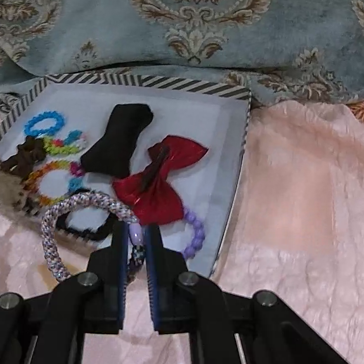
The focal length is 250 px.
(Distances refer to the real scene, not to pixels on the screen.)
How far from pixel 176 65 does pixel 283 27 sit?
0.17 m

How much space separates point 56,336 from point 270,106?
0.31m

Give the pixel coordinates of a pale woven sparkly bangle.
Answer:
(61, 220)

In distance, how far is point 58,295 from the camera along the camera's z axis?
0.218 ft

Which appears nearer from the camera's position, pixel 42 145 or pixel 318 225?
pixel 318 225

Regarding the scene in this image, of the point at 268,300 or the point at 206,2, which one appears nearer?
the point at 268,300

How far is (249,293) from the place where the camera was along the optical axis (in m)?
0.20

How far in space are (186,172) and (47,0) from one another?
1.194ft

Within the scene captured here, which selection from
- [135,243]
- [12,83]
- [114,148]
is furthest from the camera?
[12,83]

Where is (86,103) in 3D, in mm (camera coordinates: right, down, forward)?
(-141, -119, 345)

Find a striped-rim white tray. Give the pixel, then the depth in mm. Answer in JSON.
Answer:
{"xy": [230, 166], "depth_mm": 265}

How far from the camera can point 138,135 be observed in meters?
0.29

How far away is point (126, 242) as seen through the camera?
4.10 inches

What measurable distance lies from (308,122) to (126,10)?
0.28m

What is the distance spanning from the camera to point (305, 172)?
26.1cm

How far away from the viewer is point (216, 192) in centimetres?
25.3

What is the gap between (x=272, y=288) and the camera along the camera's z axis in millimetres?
196

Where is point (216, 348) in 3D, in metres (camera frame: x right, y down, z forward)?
(0.011, 0.042, 0.055)

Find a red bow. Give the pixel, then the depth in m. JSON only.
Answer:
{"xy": [161, 177], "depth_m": 0.247}

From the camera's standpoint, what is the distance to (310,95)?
0.28 meters
